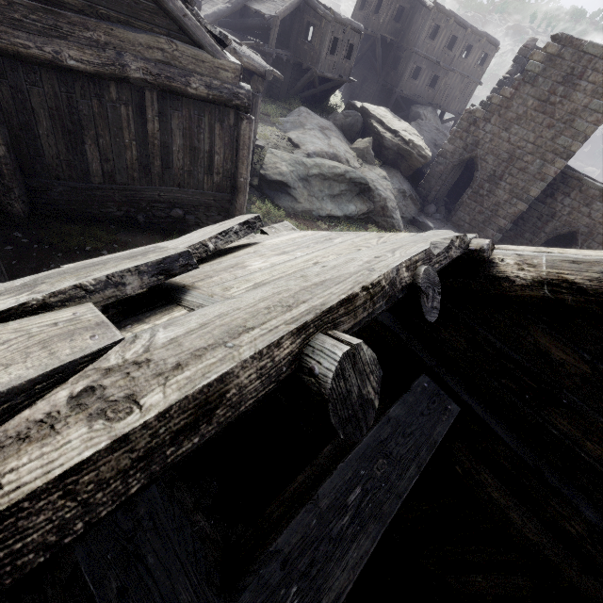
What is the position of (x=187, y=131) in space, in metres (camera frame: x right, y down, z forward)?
(-2.58, -3.86, 6.84)

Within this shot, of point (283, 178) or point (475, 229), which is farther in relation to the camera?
point (475, 229)

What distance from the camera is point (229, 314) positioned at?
3.33 ft

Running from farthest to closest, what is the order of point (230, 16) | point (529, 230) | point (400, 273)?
point (230, 16)
point (529, 230)
point (400, 273)

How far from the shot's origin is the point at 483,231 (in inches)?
743

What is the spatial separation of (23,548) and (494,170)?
22.1 m

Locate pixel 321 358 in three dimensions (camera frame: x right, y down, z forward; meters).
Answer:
(0.06, 0.17, 0.87)

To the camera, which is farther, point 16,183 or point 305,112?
point 305,112

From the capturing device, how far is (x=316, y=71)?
19953mm

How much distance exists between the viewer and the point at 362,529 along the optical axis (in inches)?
63.1

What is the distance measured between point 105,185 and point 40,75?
2033 millimetres

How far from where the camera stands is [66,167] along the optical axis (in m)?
6.38

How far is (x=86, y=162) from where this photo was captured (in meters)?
6.47

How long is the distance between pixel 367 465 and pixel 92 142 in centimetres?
775

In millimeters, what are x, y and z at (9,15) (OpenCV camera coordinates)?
(-4658, -4568, 4816)

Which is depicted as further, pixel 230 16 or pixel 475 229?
pixel 230 16

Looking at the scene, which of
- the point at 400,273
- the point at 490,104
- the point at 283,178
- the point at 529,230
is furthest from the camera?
the point at 529,230

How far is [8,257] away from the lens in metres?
6.10

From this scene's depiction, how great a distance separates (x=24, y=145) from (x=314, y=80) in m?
21.0

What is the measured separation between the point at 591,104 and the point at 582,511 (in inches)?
786

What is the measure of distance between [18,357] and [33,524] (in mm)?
587

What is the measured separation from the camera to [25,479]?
0.50 meters

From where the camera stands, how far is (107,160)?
6.61 metres
